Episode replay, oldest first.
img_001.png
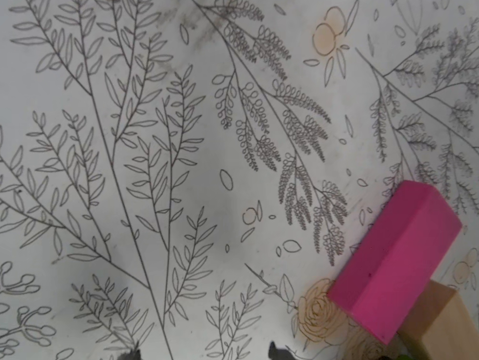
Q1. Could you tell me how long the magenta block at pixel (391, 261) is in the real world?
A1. 61mm

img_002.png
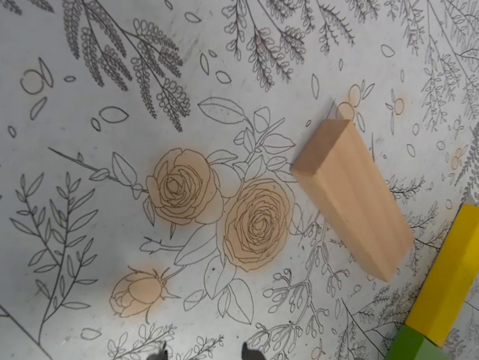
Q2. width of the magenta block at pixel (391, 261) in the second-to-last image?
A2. 33mm

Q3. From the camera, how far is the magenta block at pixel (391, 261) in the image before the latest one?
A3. 130mm

